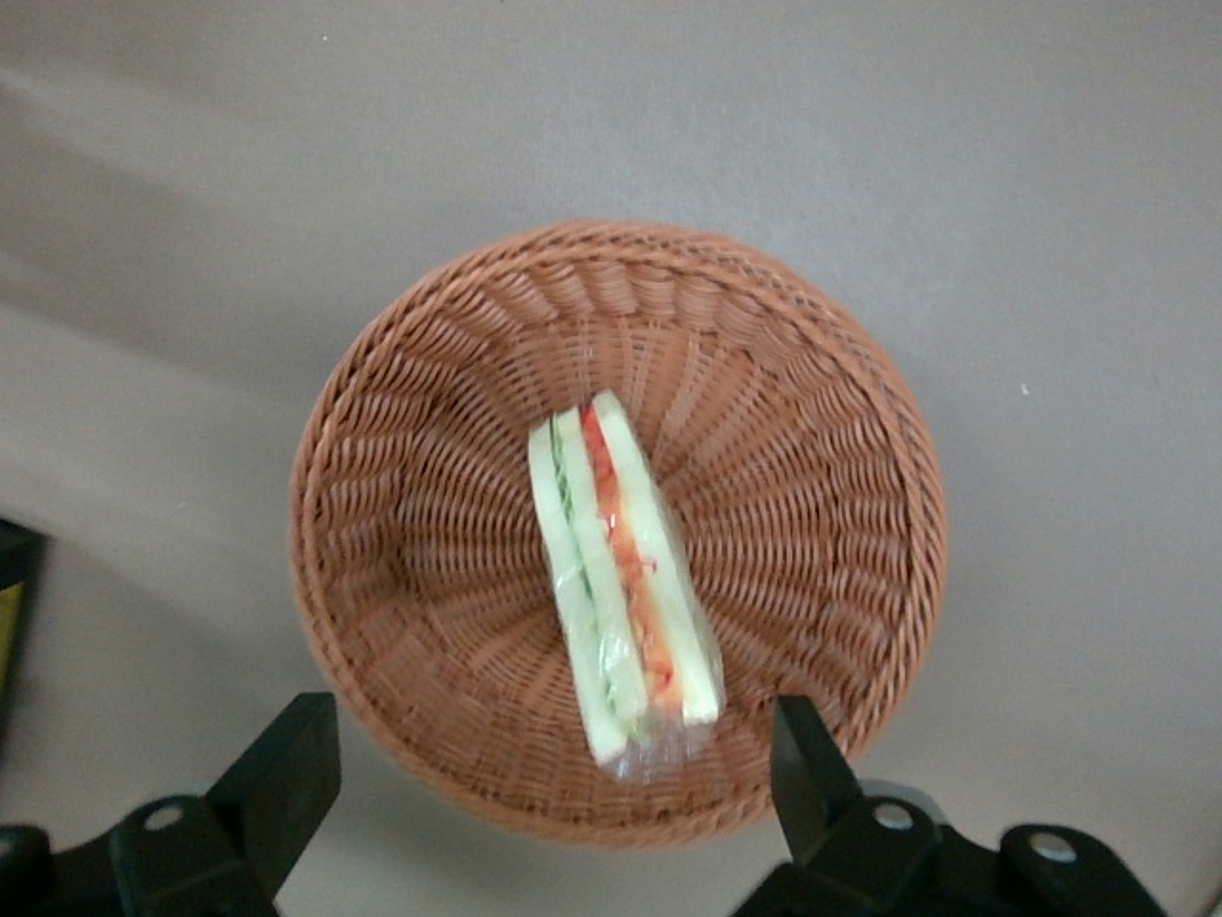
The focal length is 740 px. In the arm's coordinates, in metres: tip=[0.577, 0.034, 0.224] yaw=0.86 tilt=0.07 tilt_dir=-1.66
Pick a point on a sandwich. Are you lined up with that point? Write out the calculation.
Sandwich: pixel (621, 575)
Where the gripper would land: (604, 526)
Gap right in the picture ≈ 0.007 m
Gap up in the picture ≈ -0.016 m
Picture right, in the arm's axes = (cos(yaw), sin(yaw)) = (cos(0.86), sin(0.86)) = (0.652, 0.758)
Picture up, in the arm's axes = (-sin(yaw), cos(yaw)) = (-0.758, 0.652)
Move = gap right × picture right + gap up × picture up = 0.007 × (0.652, 0.758) + (-0.016) × (-0.758, 0.652) = (0.017, -0.005) m
Goal = tip + move = (0.577, 0.034) + (0.017, -0.005) = (0.594, 0.029) m
Length of the move = √(0.017² + (-0.005)²) = 0.018 m
Lined up (within 0.02 m)? 0.018 < 0.02, so yes
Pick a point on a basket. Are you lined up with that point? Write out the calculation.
Basket: pixel (422, 575)
Where the gripper would land: (604, 526)
Gap right in the picture ≈ -0.098 m
Gap up in the picture ≈ -0.047 m
Picture right, in the arm's axes = (cos(yaw), sin(yaw)) = (cos(0.86), sin(0.86)) = (0.652, 0.758)
Picture up, in the arm's axes = (-sin(yaw), cos(yaw)) = (-0.758, 0.652)
Move = gap right × picture right + gap up × picture up = -0.098 × (0.652, 0.758) + (-0.047) × (-0.758, 0.652) = (-0.028, -0.105) m
Goal = tip + move = (0.577, 0.034) + (-0.028, -0.105) = (0.549, -0.071) m
Length of the move = √((-0.028)² + (-0.105)²) = 0.109 m
Lined up (within 0.02 m)? 0.109 ≥ 0.02, so no
